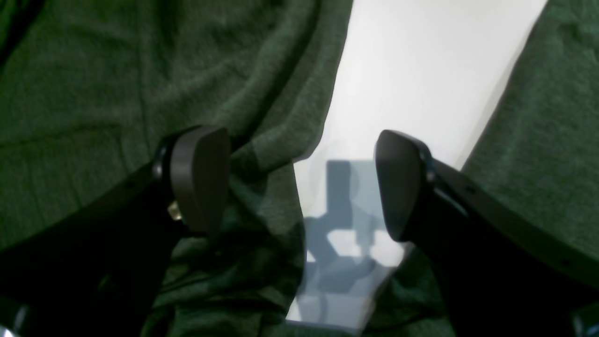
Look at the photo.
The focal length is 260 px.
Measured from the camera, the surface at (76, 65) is 15.2 cm away.
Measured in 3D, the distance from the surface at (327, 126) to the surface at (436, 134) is 5.6 cm.
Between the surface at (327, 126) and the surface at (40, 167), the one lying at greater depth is the surface at (40, 167).
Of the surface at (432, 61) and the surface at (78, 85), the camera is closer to the surface at (432, 61).
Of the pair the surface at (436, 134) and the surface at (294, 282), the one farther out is the surface at (294, 282).
